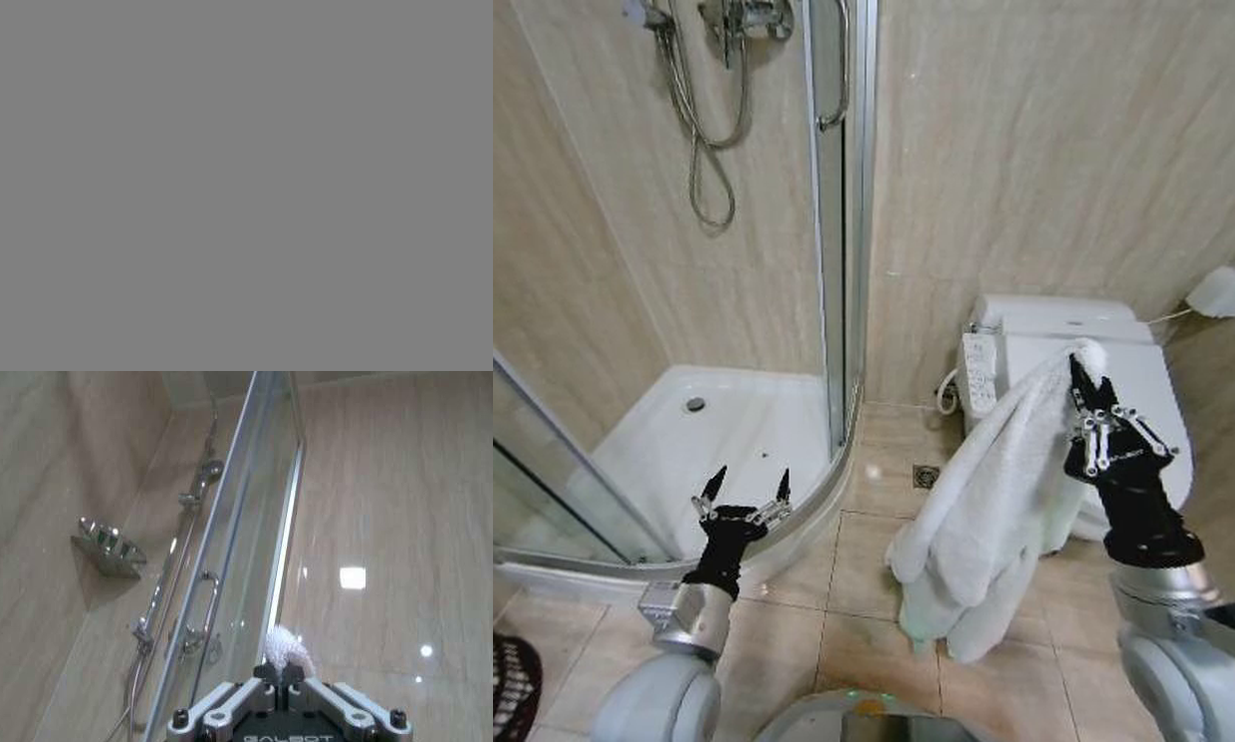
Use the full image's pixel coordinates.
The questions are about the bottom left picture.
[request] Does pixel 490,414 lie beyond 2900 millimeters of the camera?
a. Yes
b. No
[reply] b
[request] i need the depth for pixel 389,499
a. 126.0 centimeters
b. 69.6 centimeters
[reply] a
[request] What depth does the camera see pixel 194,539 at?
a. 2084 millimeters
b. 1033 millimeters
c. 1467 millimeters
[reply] c
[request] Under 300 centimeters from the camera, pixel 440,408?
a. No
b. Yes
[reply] b
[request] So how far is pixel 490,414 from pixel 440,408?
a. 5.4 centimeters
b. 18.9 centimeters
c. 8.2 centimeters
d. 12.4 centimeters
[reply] b
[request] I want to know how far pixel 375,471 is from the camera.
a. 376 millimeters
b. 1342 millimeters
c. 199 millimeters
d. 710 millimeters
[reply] b
